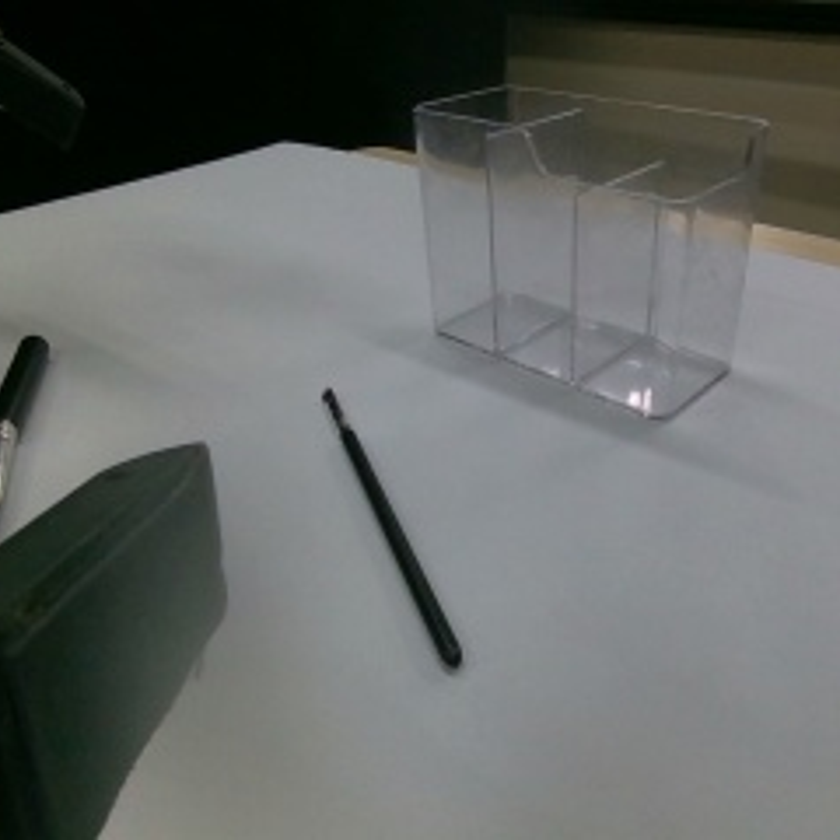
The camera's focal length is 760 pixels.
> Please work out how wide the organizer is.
5.2 inches
